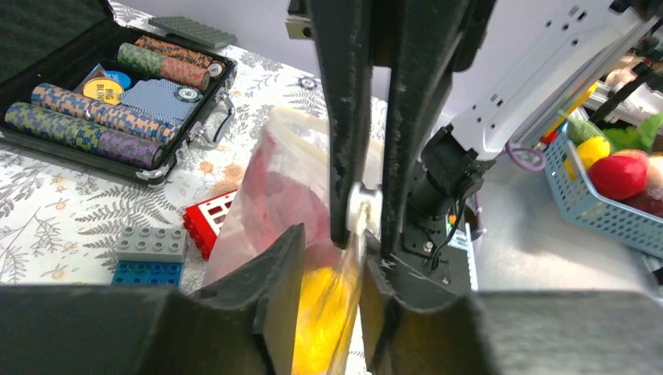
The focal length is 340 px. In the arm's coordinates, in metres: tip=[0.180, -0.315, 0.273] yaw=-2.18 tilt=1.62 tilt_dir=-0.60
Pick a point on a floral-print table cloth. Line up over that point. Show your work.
Floral-print table cloth: pixel (67, 205)
Spot straight below the gripper: (328, 233)
Offset right in the picture ≈ -0.252 m
Offset up in the picture ≈ 0.164 m
Picture right, in the arm's axes = (cos(yaw), sin(yaw)) = (cos(-2.18), sin(-2.18)) = (-0.572, -0.820)
Picture up, in the arm's axes = (-sin(yaw), cos(yaw)) = (0.820, -0.572)
Move = offset right × picture right + offset up × picture up = -0.252 × (-0.572, -0.820) + 0.164 × (0.820, -0.572) = (0.279, 0.113) m
Goal = tip + move = (0.180, -0.315) + (0.279, 0.113) = (0.459, -0.202) m
Distance to move = √(0.279² + 0.113²) = 0.301 m
Already lined up (within 0.02 m)? 0.301 ≥ 0.02, so no
